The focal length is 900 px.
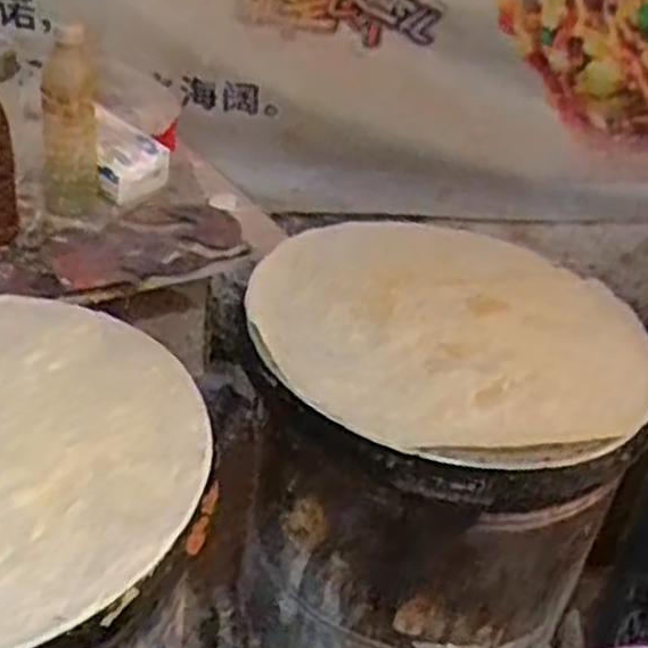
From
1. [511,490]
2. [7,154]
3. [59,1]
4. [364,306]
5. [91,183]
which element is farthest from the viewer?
[59,1]

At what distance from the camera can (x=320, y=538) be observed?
0.835 m

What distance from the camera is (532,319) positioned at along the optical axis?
0.870 metres

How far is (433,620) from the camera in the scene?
822 millimetres

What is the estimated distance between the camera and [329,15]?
1204 millimetres

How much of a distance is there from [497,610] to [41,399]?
45.3 centimetres

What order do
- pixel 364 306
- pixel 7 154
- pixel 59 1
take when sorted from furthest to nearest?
pixel 59 1 → pixel 7 154 → pixel 364 306

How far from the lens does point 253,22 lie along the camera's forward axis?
1228 millimetres

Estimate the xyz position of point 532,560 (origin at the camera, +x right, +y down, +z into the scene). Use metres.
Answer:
(0.184, 0.209, 0.800)

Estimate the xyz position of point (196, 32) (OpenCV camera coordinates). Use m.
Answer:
(-0.171, -0.392, 1.202)

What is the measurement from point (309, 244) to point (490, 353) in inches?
8.53

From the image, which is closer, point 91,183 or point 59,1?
point 91,183

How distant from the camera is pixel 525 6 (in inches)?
46.88

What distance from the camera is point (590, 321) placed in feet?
2.842

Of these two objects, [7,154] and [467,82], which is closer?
[7,154]

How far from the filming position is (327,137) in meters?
1.299

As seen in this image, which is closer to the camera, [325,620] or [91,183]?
[325,620]

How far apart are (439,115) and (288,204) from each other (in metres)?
0.257

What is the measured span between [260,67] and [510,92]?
0.360m

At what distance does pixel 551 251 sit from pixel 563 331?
2.153 ft

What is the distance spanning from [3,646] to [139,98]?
0.805m

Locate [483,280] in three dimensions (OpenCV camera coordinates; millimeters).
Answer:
(162, -44, 917)

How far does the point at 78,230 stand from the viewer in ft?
3.305
